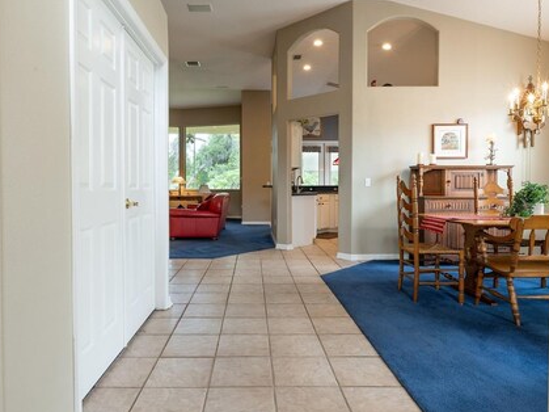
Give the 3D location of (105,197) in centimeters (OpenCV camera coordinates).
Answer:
(-97, -5, 204)

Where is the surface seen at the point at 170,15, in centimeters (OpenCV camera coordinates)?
(-159, -291, 540)

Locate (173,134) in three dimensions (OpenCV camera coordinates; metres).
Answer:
(-3.36, -2.37, 11.85)

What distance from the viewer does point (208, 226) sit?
7429 millimetres

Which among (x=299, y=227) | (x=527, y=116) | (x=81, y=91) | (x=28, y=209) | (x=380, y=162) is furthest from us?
(x=299, y=227)

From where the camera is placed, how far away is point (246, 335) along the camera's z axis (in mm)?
2738

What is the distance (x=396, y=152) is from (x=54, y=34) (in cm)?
501

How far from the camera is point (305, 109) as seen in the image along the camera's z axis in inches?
242

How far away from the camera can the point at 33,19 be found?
122cm

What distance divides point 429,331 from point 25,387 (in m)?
2.62

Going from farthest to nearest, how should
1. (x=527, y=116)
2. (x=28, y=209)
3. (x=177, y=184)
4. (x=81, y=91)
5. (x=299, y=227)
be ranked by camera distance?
(x=177, y=184) > (x=299, y=227) > (x=527, y=116) > (x=81, y=91) > (x=28, y=209)

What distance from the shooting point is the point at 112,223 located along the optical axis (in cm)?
214

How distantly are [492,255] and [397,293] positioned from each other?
93cm

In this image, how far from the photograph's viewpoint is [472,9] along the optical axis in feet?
17.4

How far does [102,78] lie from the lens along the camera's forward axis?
6.59ft

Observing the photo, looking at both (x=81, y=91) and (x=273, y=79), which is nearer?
(x=81, y=91)

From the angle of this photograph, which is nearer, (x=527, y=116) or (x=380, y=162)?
(x=527, y=116)

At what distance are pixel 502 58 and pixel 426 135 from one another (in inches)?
66.9

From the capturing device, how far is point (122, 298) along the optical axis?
93.1 inches

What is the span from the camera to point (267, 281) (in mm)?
4336

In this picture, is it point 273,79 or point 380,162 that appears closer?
point 380,162

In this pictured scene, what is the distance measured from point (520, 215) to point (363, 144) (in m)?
2.51

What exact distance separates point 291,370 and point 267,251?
4.17 m
